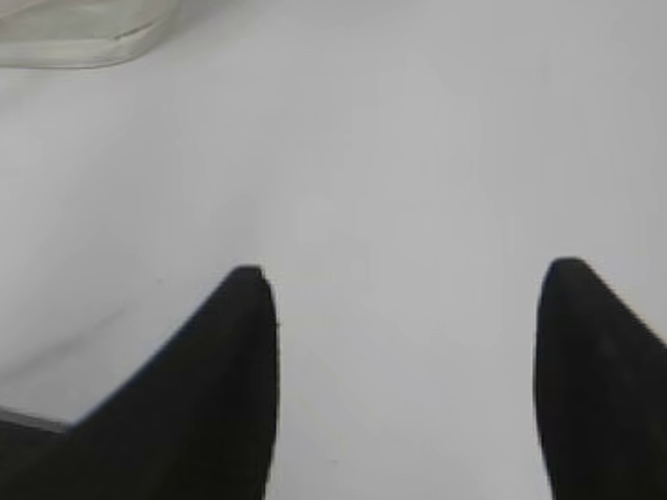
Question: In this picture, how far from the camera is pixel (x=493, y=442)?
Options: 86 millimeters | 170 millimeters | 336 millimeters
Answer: 336 millimeters

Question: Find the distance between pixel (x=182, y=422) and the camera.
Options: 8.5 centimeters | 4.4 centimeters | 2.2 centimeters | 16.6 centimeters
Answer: 8.5 centimeters

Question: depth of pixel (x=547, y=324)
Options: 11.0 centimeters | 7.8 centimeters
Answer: 11.0 centimeters

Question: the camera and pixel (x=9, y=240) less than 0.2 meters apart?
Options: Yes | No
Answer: No

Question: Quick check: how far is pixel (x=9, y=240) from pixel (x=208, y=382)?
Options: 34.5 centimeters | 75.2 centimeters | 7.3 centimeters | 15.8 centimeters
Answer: 34.5 centimeters

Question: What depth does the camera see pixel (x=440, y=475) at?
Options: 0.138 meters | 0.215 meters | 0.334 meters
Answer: 0.334 meters

